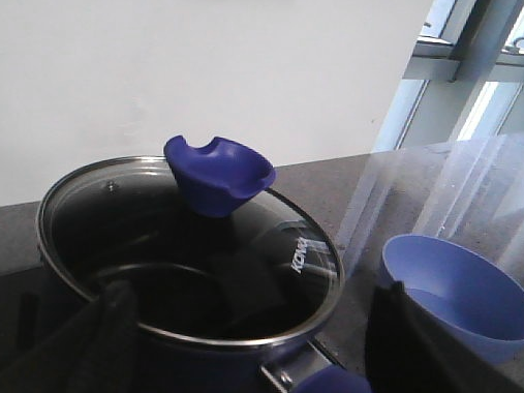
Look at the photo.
finger-to-lid at (130,216) gap:
22.8 cm
